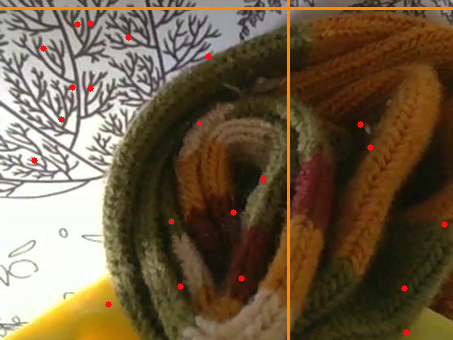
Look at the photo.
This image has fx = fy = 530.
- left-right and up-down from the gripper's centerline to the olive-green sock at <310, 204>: 8 millimetres to the right, 31 millimetres up
